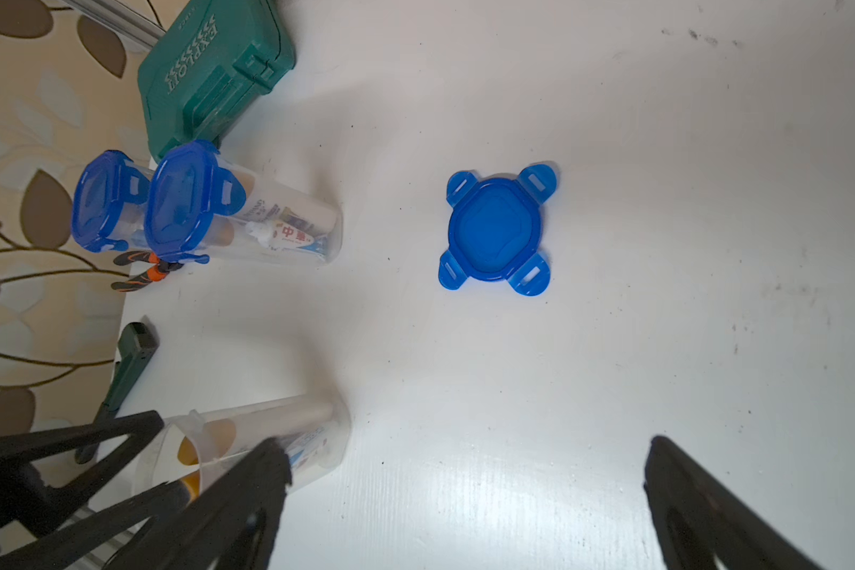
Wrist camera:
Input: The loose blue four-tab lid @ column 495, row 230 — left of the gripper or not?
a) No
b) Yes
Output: a
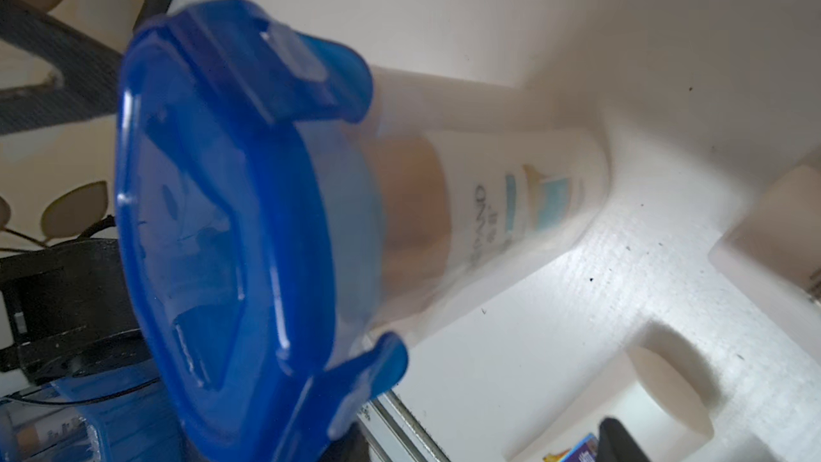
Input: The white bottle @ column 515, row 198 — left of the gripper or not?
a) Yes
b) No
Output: b
